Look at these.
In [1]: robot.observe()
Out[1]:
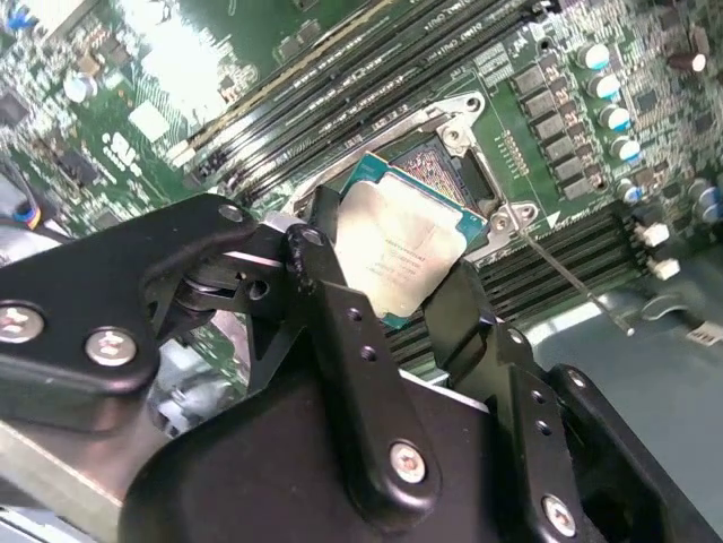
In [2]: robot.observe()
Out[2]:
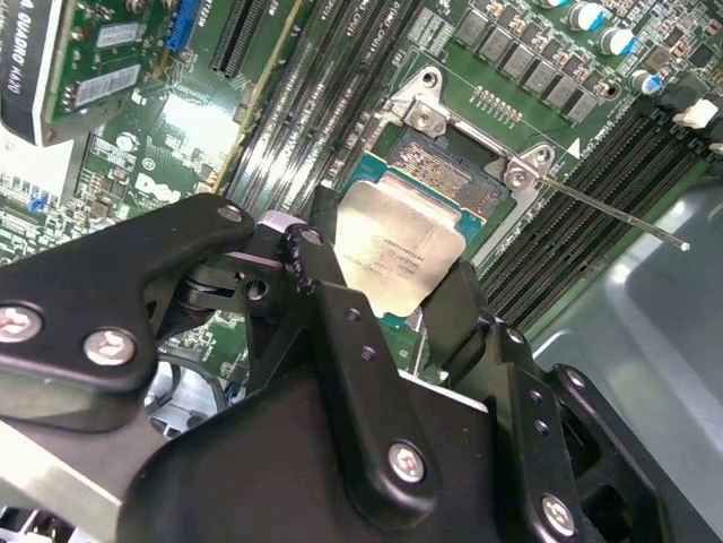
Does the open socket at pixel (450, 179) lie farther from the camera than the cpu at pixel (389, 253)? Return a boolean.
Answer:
True
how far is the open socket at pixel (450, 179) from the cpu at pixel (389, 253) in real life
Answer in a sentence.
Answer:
From the cpu at pixel (389, 253) to the open socket at pixel (450, 179) it is 2.3 in.
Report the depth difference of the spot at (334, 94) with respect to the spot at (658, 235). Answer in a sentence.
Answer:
The difference in camera distance, the spot at (334, 94) minus the spot at (658, 235), is 1.8 in.
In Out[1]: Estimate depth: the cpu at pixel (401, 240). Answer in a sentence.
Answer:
From the lens, the cpu at pixel (401, 240) is about 5.6 in away.
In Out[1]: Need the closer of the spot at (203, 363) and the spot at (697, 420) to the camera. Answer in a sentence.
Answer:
Weighing the spot at (203, 363) against the spot at (697, 420) for camera distance, the nearer is the spot at (697, 420).
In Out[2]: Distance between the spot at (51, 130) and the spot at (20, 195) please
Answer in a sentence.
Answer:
The distance from the spot at (51, 130) to the spot at (20, 195) is 4.2 in.
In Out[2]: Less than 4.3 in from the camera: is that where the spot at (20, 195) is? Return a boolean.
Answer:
False
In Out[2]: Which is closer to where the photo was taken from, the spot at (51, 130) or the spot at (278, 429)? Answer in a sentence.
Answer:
In the depth comparison of the spot at (51, 130) and the spot at (278, 429), the closer one is the spot at (278, 429).
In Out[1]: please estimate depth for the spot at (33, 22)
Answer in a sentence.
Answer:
Relative to the camera, the spot at (33, 22) sits at a depth of 6.5 in.
